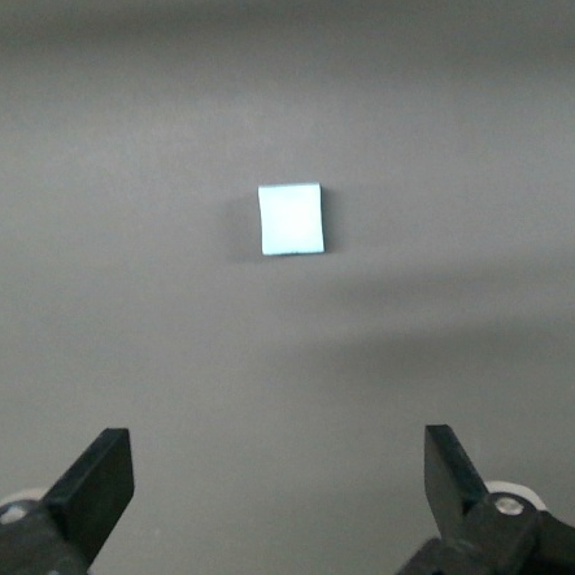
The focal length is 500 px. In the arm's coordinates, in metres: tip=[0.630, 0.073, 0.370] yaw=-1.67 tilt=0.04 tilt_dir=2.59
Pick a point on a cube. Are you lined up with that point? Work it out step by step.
Cube: at (291, 220)
Going straight down, the gripper lands at: (308, 283)
Offset right in the picture ≈ -0.014 m
Offset up in the picture ≈ 0.069 m
Picture right, in the arm's axes = (cos(yaw), sin(yaw)) = (cos(-1.67), sin(-1.67)) = (-0.099, -0.995)
Picture up, in the arm's axes = (-sin(yaw), cos(yaw)) = (0.995, -0.099)
Move = offset right · picture right + offset up · picture up = -0.014 · (-0.099, -0.995) + 0.069 · (0.995, -0.099) = (0.070, 0.007) m
Goal = tip + move = (0.630, 0.073) + (0.070, 0.007) = (0.700, 0.080) m
Length of the move = √(0.070² + 0.007²) = 0.070 m
Lined up (within 0.02 m)? 0.070 ≥ 0.02, so no
